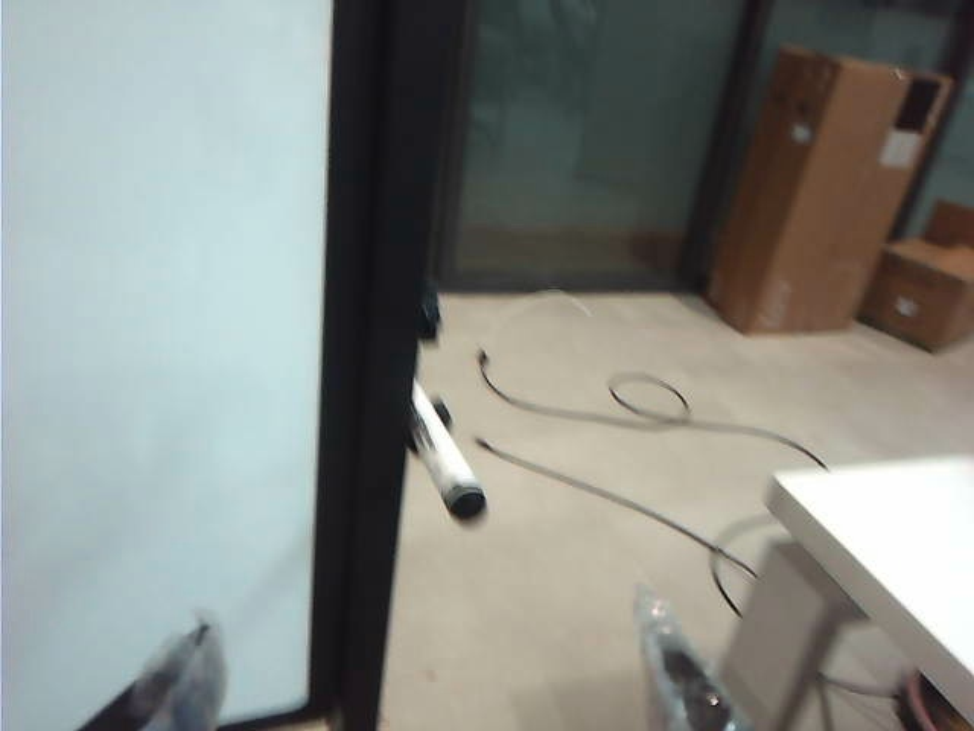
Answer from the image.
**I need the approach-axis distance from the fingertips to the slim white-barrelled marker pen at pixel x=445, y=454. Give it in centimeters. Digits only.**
15.3

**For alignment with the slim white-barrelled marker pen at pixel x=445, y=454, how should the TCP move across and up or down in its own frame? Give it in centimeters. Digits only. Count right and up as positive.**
[-1.4, -9.3]

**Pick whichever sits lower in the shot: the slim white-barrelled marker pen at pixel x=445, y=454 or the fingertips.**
the fingertips

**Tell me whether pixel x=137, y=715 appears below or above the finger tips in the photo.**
below

